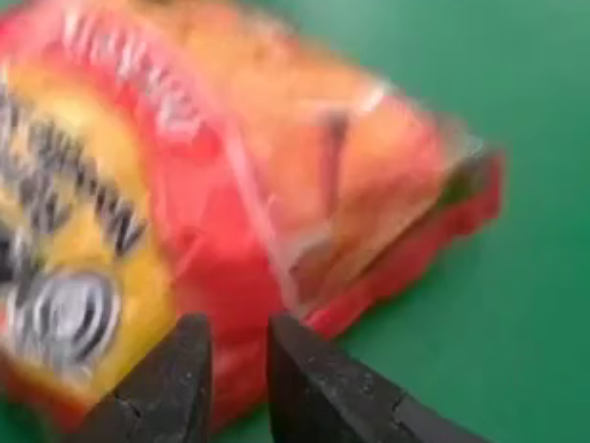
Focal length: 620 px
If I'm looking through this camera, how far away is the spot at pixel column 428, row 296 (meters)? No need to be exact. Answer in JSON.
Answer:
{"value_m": 0.15}
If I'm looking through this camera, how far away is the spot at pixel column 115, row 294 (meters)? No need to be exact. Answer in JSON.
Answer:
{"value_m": 0.11}
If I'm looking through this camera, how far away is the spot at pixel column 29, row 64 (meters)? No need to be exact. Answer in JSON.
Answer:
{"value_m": 0.13}
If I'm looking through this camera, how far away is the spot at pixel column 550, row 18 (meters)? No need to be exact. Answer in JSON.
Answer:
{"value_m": 0.24}
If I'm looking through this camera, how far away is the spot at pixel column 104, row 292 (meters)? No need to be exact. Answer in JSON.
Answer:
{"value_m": 0.11}
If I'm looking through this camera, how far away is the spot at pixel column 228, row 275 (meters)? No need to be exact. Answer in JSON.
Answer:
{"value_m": 0.11}
